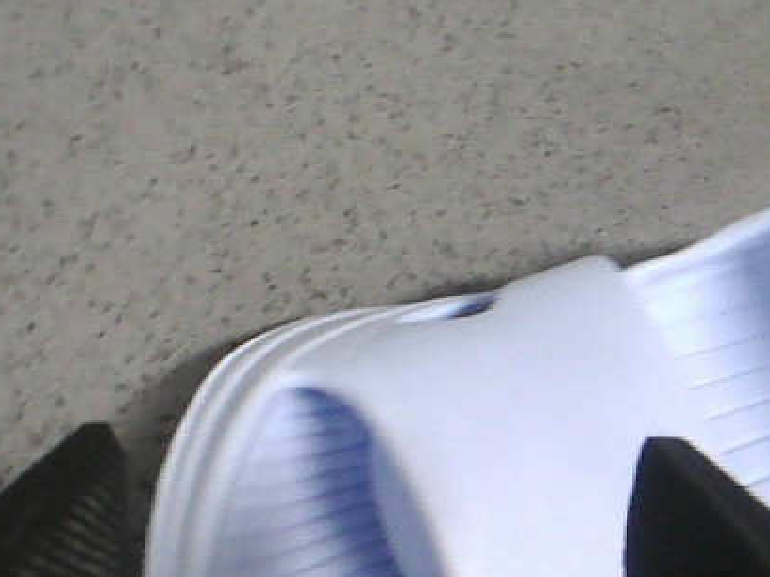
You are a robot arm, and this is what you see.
Q1. How far does the arm still need to advance before the fingertips are even with the slipper @ [393, 491]?
A1. 5.7 centimetres

Q2. Find the left/right offset of the slipper @ [393, 491] relative to the tips of the gripper.
A2. Right 0.2 centimetres

